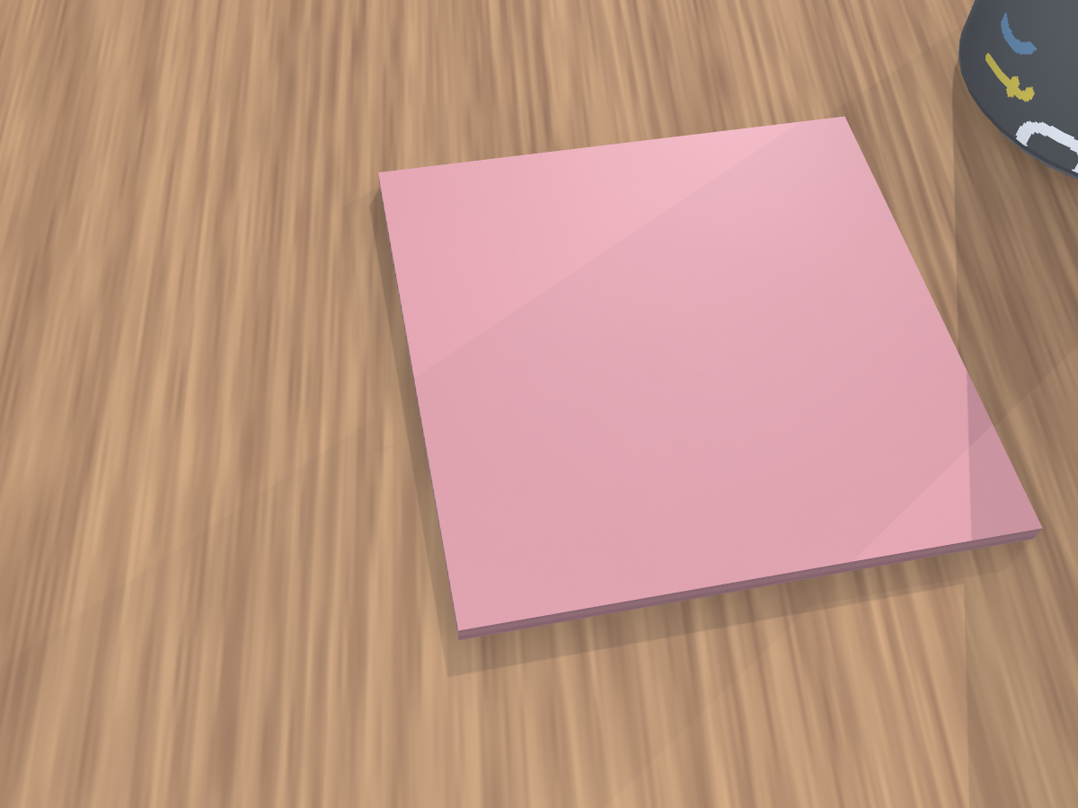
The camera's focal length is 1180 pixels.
Q1. Report the depth value at the tile near (682, 375). Use centimeters. Number only.
A1. 20.3

Q2. Which is farther from the spot the photo was taken from, the spot at pixel (129, 540) or the spot at pixel (646, 175)?
A2. spot at pixel (646, 175)

Q3. Going by depth from the camera, is the spot at pixel (769, 304) the nearer one relative to the spot at pixel (802, 619)? (yes/no)
A3. No

Q4. distance from camera to the spot at pixel (183, 653) (centimeters)? Number only.
A4. 17.7

Q5. I want to know how far the spot at pixel (553, 265) is from the camera. Use centimeters. Number only.
A5. 21.5

Q6. How far away from the viewer does the spot at pixel (754, 495) sit (centimeters)? Number only.
A6. 19.0

Q7. If I drew a straight line from the tile near (682, 375) to the spot at pixel (553, 265), how long would it be (centimeters)? Number only.
A7. 3.2

